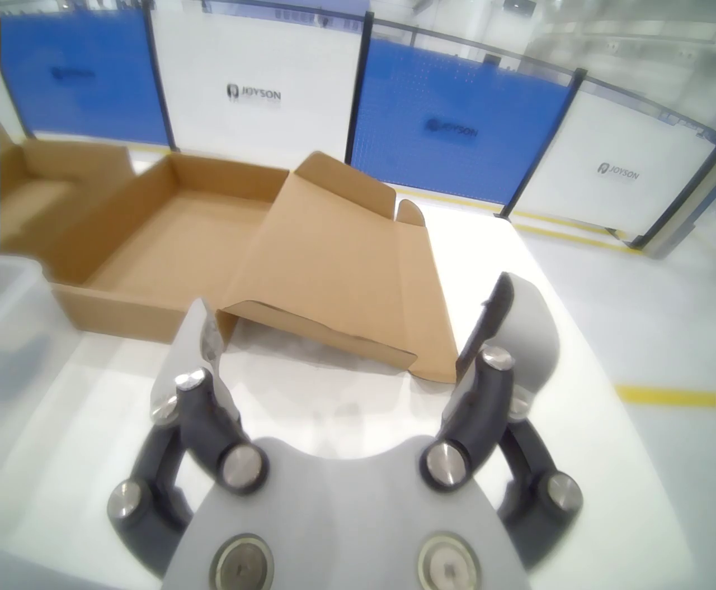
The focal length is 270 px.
Is the point at (x=564, y=396) farther from the camera than the blue fence panels located at (x=447, y=113)? True or false? False.
How far back from the lens is the white wall panels located at (x=253, y=93)? Report lengths in cm. Reply in plain English. Close to 194.7 centimeters.
Estimate the distance from the camera to the point at (x=371, y=376). Report lengths in cm. Reply in plain English. About 29.2 centimeters.
